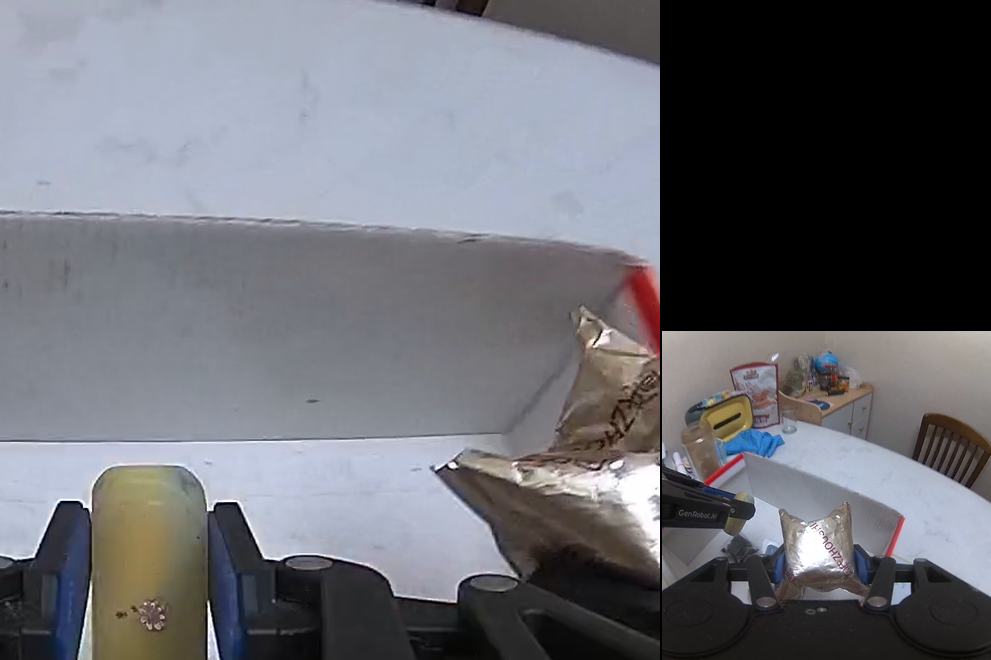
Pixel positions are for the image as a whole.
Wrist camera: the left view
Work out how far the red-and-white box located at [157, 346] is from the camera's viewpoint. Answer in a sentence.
The red-and-white box located at [157, 346] appears at a camera distance of 0.260 metres.
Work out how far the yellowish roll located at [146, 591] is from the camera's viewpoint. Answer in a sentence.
The yellowish roll located at [146, 591] appears at a camera distance of 0.143 metres.
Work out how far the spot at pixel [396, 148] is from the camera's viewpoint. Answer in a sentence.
The spot at pixel [396, 148] appears at a camera distance of 0.450 metres.
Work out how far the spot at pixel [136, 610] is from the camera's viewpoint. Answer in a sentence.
The spot at pixel [136, 610] appears at a camera distance of 0.142 metres.
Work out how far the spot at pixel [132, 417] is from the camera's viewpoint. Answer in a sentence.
The spot at pixel [132, 417] appears at a camera distance of 0.287 metres.
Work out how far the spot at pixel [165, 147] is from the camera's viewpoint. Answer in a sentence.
The spot at pixel [165, 147] appears at a camera distance of 0.401 metres.
